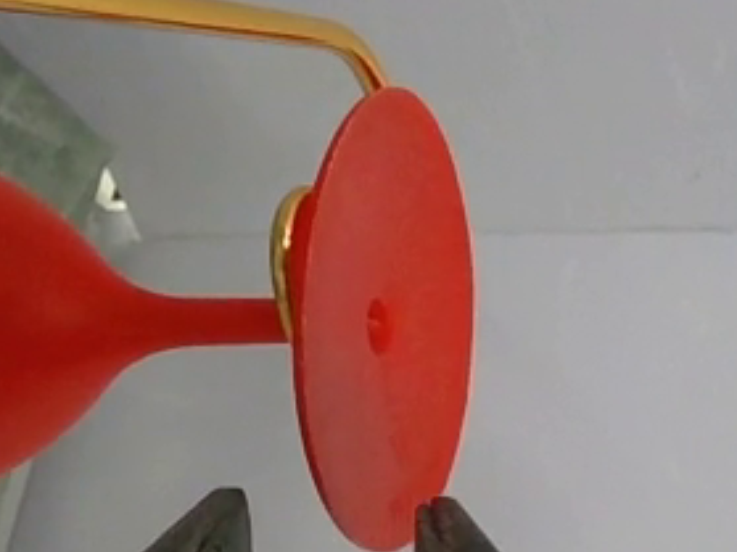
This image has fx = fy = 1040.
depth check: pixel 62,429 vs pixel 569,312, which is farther pixel 569,312
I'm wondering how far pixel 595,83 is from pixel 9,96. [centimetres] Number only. 25.4
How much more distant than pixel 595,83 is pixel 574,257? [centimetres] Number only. 7.1
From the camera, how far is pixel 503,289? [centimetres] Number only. 46.1
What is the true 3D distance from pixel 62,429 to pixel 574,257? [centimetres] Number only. 29.2
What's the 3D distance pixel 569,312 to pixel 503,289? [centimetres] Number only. 3.3
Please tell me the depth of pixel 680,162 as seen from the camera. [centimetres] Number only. 40.7
